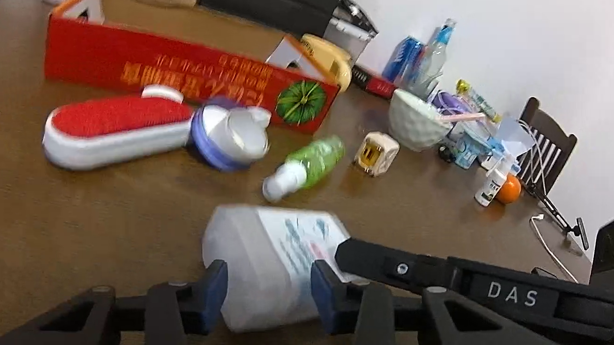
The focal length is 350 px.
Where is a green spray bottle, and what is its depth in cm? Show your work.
Position in the image: (305, 166)
Edges: (293, 152), (312, 186)
Size in pixels = sqrt((312 - 293)^2 + (186 - 152)^2) = 39 px
Real size ≈ 3.2 cm
Distance = focal length * real size / size in pixels = 350 * 3.2 / 39 = 28.7 cm
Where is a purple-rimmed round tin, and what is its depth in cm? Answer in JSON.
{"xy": [225, 138], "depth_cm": 27.3}
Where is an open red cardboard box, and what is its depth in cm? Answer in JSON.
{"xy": [179, 66], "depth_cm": 32.9}
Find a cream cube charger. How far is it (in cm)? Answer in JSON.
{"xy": [376, 154], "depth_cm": 39.1}
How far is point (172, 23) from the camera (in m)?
0.497
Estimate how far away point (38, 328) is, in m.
0.066
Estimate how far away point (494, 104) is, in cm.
95.5
